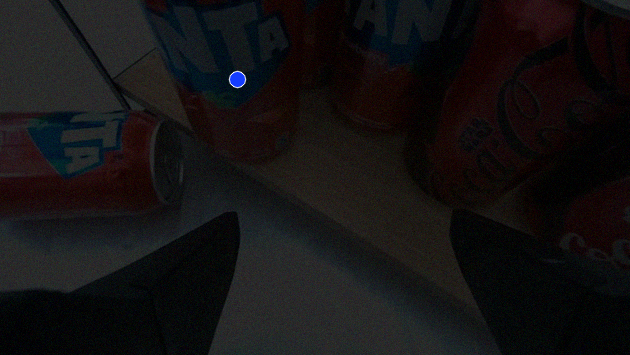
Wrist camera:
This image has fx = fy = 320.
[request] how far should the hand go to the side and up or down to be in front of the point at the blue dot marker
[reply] 4.1 cm to the left, then 4.8 cm up
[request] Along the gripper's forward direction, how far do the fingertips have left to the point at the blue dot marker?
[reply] 4.0 cm
